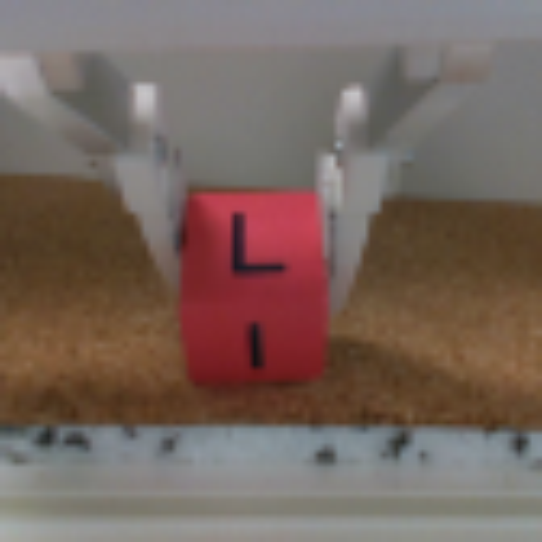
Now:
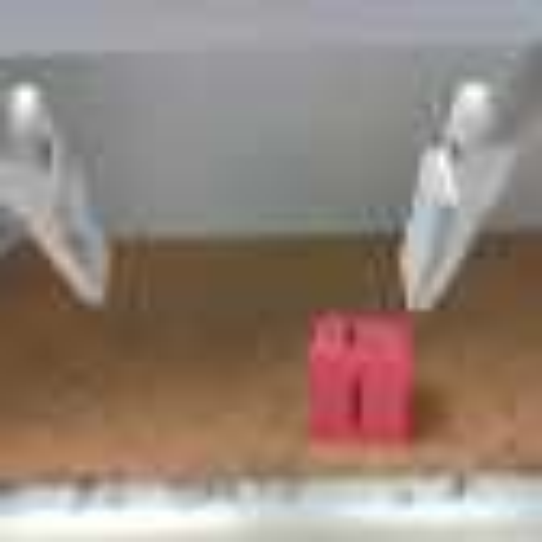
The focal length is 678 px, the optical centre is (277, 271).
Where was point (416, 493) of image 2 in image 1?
[341, 449]
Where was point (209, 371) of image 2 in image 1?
[74, 299]
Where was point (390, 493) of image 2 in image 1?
[307, 446]
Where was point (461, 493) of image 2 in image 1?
[402, 449]
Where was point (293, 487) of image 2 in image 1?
[173, 436]
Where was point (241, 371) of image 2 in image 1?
[118, 301]
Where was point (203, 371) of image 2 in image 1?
[65, 299]
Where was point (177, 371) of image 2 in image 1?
[30, 297]
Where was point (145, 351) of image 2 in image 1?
out of view
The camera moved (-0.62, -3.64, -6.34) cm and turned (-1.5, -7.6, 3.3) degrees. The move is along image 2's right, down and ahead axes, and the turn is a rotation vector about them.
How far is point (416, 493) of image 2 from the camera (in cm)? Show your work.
Match in image 1: (341, 449)
Lens distortion: small
Corrected for the turn = (341, 449) rotated by (1.5, 7.6, -3.3) degrees = (443, 427)
Shift in y = 427 - 493 = -66 px
Pixels from centre = 427 - 271 = 156 px
Depth = (focal length * move down - pixels from centre * move ahead) / shift = (678 * (-3.64) - 156 * (-6.34)) / (-66) = (-2467.92 - (-989.04)) / (-66) = -1478.88 / (-66) = 22.4 cm
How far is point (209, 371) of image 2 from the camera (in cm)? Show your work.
Match in image 1: (74, 299)
Lens distortion: small
Corrected for the turn = (74, 299) rotated by (1.5, 7.6, -3.3) degrees = (170, 289)
Shift in y = 289 - 371 = -82 px
Pixels from centre = 289 - 271 = 18 px
Depth = (focal length * move down - pixels from centre * move ahead) / shift = (678 * (-3.64) - 18 * (-6.34)) / (-82) = (-2467.92 - (-114.12)) / (-82) = -2353.8 / (-82) = 28.7 cm
